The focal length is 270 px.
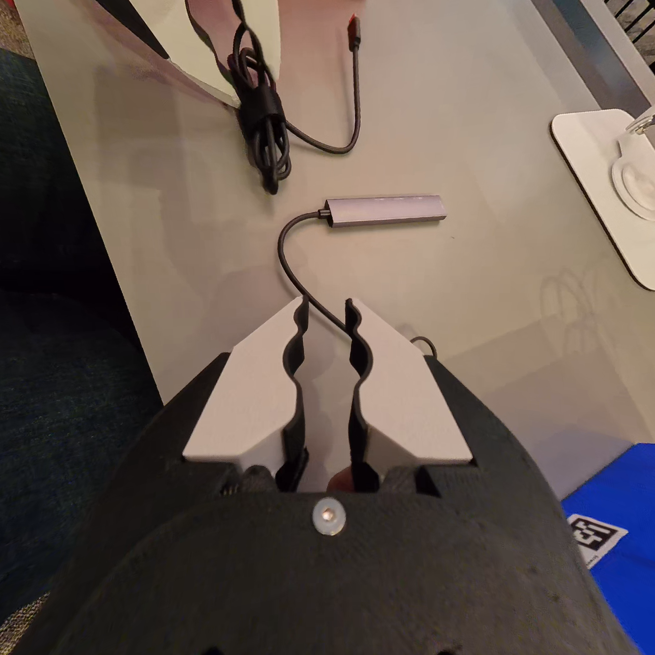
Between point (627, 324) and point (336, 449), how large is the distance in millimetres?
314

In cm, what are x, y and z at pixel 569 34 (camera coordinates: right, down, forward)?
(33.6, -40.6, 38.2)

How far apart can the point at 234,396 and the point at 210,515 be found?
0.107 ft

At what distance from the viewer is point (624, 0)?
2.155m

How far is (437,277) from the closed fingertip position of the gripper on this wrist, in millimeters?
121

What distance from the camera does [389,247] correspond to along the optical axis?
22.2 cm

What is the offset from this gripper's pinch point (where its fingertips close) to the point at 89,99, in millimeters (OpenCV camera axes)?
(-163, -140, 35)

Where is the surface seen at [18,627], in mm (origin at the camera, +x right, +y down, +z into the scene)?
(-654, 637, 582)

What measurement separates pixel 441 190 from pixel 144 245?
24.5 centimetres

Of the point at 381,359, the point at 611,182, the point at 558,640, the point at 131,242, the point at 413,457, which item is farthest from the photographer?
the point at 611,182

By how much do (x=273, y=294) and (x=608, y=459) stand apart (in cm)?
29.9

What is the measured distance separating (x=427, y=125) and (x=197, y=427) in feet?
1.066

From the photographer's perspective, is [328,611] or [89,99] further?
[89,99]

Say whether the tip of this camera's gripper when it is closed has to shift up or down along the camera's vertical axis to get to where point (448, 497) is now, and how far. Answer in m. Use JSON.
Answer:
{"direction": "down", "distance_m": 0.050}

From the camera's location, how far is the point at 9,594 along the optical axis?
0.553ft

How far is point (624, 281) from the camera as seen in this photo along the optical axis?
0.284 m

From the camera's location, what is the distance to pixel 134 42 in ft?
0.679

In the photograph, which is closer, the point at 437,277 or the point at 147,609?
the point at 147,609

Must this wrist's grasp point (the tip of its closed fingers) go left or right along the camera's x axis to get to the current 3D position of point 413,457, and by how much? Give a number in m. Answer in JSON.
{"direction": "right", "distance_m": 0.019}

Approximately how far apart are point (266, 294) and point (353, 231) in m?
0.087

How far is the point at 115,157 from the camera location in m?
0.183

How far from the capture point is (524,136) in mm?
301

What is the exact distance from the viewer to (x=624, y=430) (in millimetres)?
237

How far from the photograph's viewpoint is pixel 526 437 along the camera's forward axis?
0.211 meters

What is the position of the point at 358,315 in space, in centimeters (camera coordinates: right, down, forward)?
(1.3, -0.5, 11.7)

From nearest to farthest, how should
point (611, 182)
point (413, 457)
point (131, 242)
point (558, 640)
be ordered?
point (558, 640), point (413, 457), point (131, 242), point (611, 182)

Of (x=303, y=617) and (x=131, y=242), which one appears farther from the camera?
(x=131, y=242)
